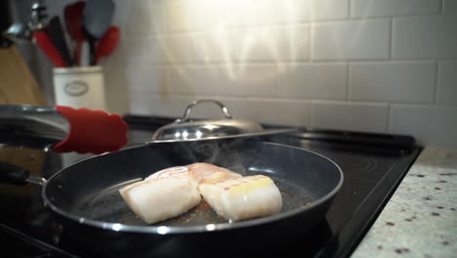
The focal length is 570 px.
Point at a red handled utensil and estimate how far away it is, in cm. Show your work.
Position in the image: (107, 43)
Edge pixels: (96, 63), (118, 27)
Apparent span = sqrt((118 - 96)^2 + (63 - 27)^2) = 42 px
Real span: about 9.0 cm
Distance = focal length * real span / apparent span = 570 * 9.0 / 42 = 122.1 cm
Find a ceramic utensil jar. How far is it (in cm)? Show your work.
Position in the image: (80, 87)
Edge pixels: (54, 81), (103, 93)
Apparent span = sqrt((103 - 54)^2 + (93 - 81)^2) = 50 px
Real span: about 10.5 cm
Distance = focal length * real span / apparent span = 570 * 10.5 / 50 = 119.7 cm
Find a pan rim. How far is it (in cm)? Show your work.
Position in the image: (199, 227)
Edge pixels: (47, 206), (337, 192)
Apparent span = sqrt((337 - 47)^2 + (206 - 192)^2) = 290 px
Real span: about 28.3 cm
Distance = focal length * real span / apparent span = 570 * 28.3 / 290 = 55.6 cm
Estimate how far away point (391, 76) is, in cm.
96.4
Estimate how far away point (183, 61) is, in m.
1.190
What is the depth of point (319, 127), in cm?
105.3
